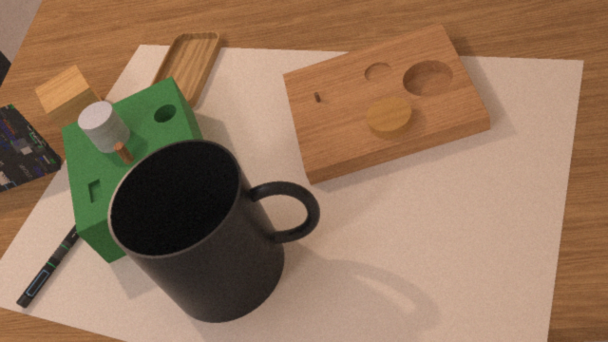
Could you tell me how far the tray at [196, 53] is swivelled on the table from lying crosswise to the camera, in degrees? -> Approx. 76°
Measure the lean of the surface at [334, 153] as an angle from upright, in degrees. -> Approx. 90°
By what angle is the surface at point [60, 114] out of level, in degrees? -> Approx. 90°
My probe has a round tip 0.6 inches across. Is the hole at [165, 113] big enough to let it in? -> Yes
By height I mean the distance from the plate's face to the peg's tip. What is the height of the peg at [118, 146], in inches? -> Approx. 0.8 inches
